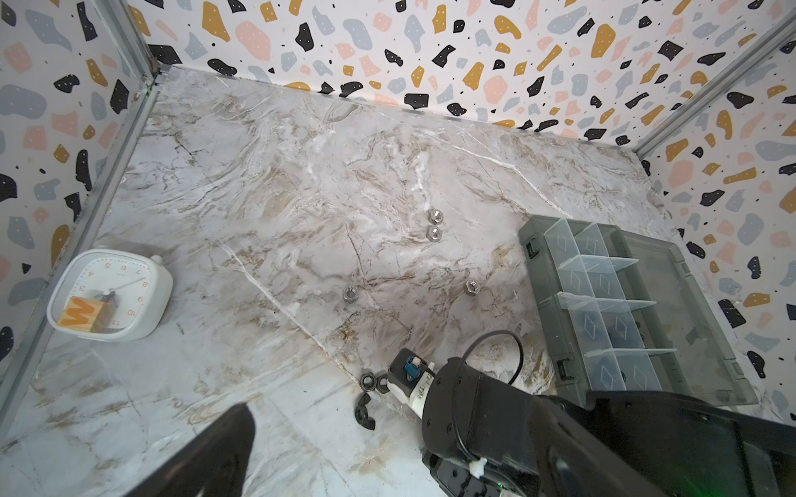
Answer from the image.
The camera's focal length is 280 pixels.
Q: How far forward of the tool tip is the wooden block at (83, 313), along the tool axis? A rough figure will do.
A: roughly 0.18 metres
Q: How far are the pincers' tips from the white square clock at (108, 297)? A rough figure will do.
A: roughly 0.38 metres
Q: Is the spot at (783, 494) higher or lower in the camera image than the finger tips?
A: lower
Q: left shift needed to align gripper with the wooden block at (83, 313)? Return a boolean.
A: true
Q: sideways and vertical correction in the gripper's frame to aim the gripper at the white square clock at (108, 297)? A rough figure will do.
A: left: 0.31 metres, down: 0.08 metres
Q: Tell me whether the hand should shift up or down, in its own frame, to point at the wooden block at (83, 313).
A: down
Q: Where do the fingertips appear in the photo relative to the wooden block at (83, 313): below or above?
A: below
